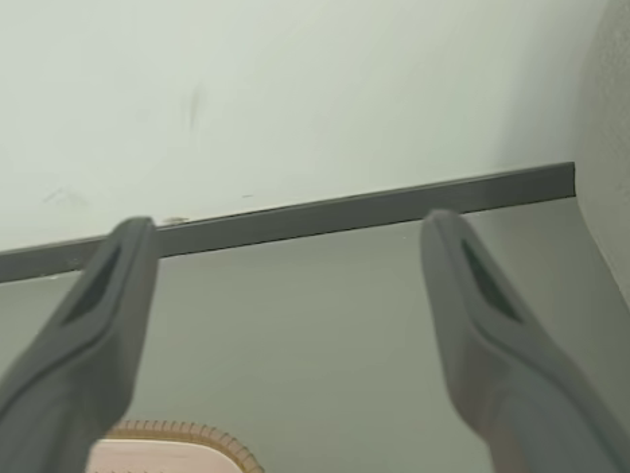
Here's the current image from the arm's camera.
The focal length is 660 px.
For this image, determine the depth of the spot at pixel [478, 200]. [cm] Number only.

66.9

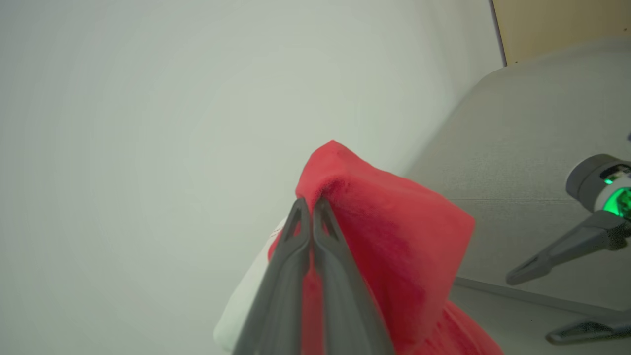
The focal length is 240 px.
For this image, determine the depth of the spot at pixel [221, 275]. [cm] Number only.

41.8

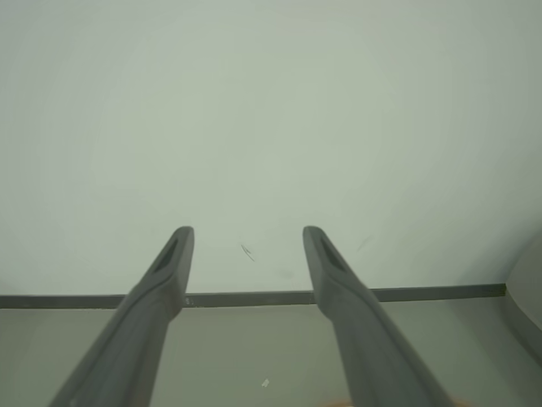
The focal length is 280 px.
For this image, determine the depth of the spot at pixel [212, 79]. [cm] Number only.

40.5

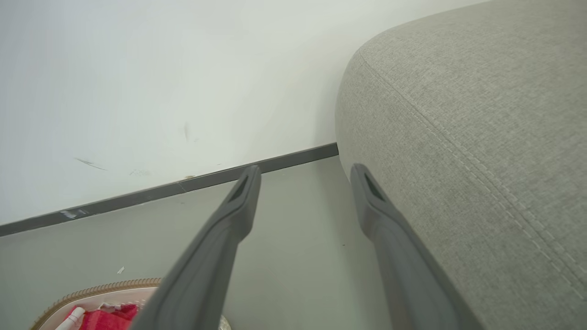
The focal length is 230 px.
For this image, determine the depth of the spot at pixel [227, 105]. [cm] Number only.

45.2

